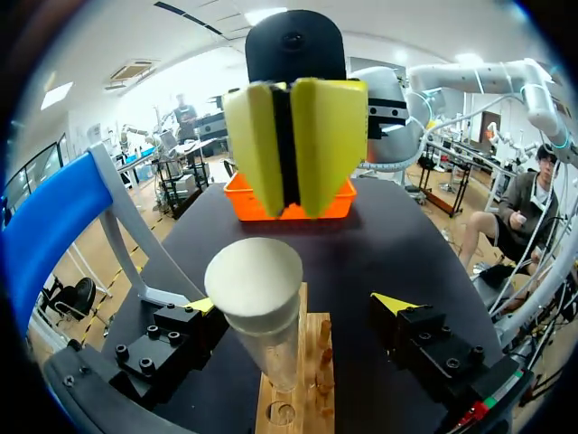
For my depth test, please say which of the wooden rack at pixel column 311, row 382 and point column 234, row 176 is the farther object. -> point column 234, row 176
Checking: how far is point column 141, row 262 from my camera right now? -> It's roughly 136.0 cm from the lens.
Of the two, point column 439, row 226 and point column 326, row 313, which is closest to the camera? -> Should be point column 326, row 313.
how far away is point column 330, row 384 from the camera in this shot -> 15.8 cm or so.
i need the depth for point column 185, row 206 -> 212.0 cm from the camera.
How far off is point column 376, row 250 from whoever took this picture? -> Maybe 35.3 cm.
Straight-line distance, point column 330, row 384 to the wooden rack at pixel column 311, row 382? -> Close to 2.3 cm.
